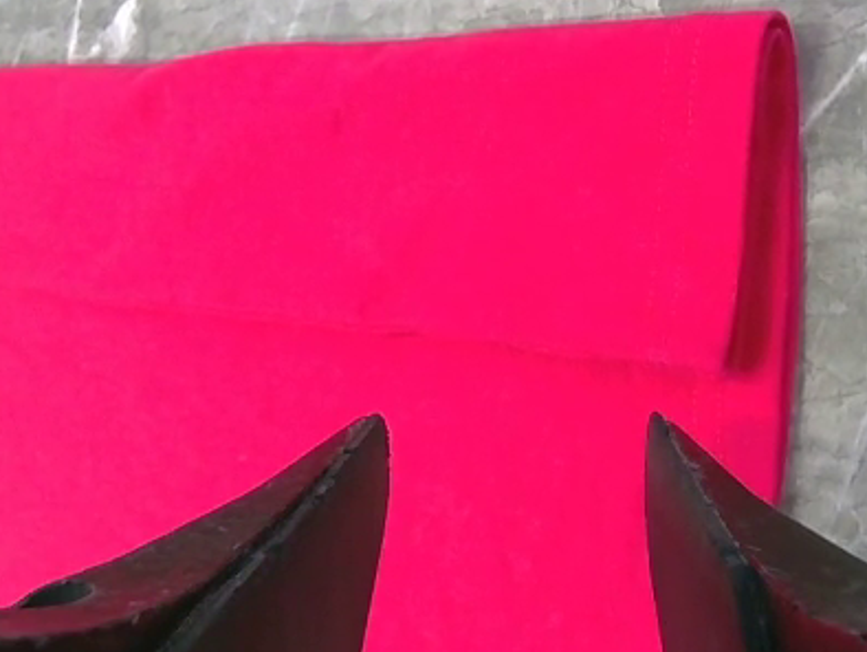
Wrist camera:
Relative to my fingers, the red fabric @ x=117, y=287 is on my left.
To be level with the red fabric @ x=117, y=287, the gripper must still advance 12.5 centimeters.
